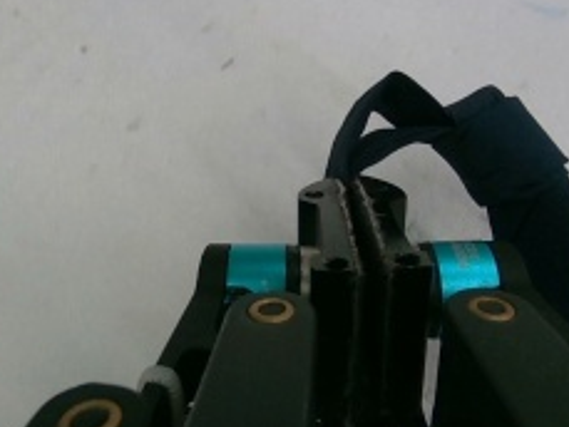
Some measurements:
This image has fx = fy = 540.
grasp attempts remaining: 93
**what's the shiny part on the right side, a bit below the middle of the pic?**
A teal metallic cylindrical part

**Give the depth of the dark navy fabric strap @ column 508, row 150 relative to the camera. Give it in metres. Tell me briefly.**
It's 0.096 m away.

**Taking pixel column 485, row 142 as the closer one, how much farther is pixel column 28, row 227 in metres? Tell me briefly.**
by 0.045 m

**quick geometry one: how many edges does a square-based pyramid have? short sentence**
A square-based pyramid has eight edges.

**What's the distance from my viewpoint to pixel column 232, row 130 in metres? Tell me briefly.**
I'd estimate 0.150 m.

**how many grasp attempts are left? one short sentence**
There are 93 grasp attempts left.

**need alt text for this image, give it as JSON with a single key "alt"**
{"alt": "A black robot gripper with teal parts holding a dark navy fabric strap above a pale surface"}

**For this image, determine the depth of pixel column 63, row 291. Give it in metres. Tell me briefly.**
About 0.137 m.

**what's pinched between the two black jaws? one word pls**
Strap

